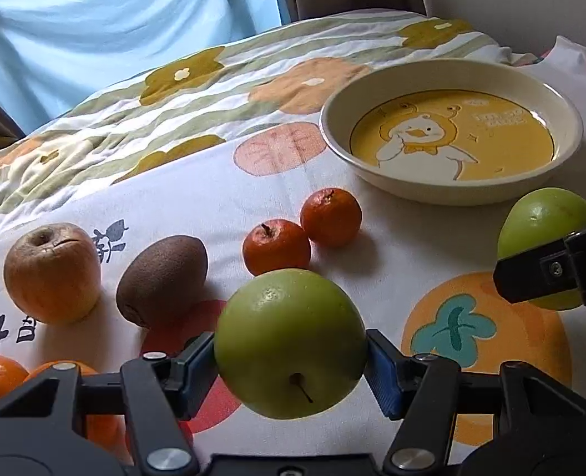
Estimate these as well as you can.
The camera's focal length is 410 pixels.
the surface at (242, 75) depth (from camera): 40.3 inches.
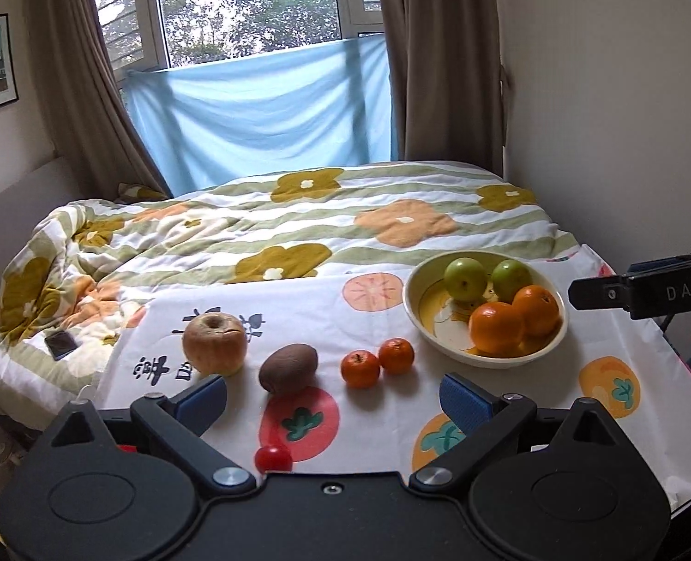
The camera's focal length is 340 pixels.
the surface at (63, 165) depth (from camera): 48.6 inches.
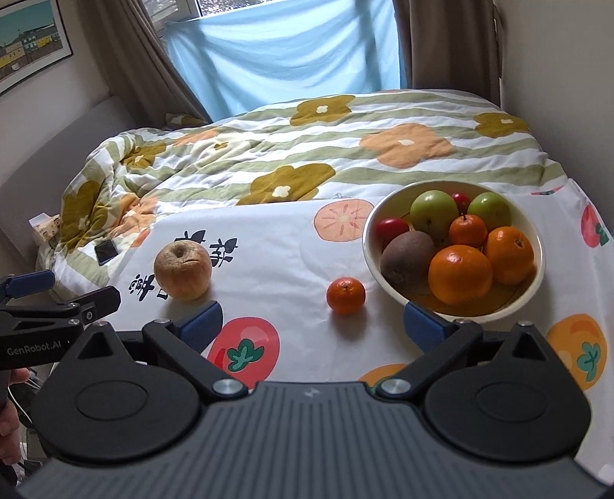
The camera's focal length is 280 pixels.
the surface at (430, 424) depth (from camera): 1.7 inches.
